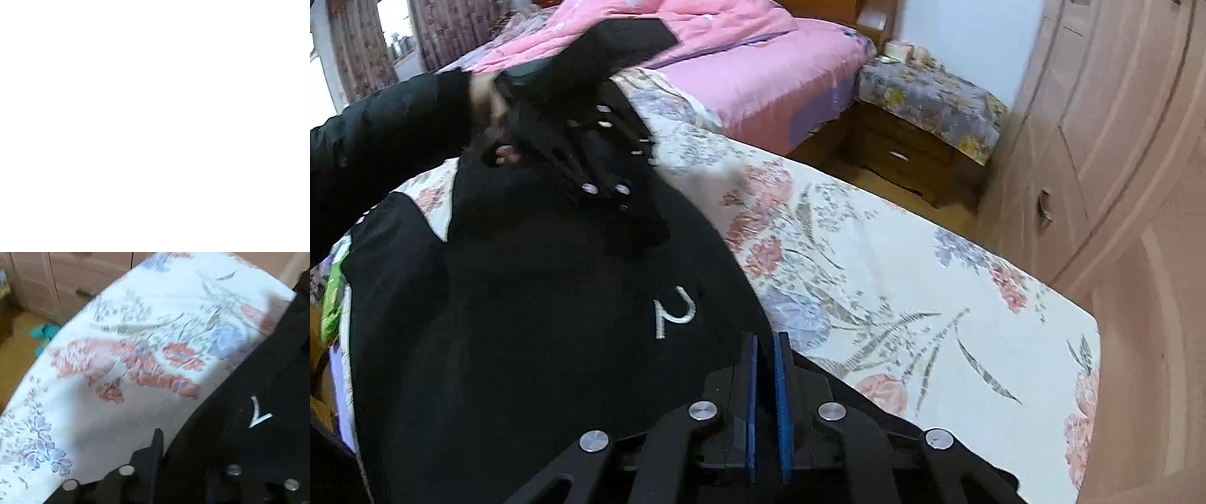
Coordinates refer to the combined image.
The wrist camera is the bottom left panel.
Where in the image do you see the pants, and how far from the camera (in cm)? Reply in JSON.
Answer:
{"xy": [290, 420], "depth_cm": 14.5}

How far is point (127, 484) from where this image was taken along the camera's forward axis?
71 mm

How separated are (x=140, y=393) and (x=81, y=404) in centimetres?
4.8

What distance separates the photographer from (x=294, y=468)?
121 mm

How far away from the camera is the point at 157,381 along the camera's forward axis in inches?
6.17

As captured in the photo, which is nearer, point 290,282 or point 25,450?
point 25,450

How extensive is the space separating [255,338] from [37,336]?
1.122 m

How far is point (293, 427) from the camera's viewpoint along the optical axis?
0.141 metres

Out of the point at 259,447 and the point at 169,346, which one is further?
the point at 169,346

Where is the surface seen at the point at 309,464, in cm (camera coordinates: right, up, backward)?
(14.6, -8.3, -12.0)

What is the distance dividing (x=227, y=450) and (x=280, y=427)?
0.061 m

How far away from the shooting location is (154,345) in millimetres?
174

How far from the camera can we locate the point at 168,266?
0.786 ft

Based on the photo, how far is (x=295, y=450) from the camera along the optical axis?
0.129 metres

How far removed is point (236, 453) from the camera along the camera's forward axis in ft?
0.421

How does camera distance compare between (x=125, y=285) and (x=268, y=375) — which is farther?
(x=125, y=285)

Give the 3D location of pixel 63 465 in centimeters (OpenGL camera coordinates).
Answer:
(-7.0, -6.3, -11.7)

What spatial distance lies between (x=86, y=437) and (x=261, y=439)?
141 mm
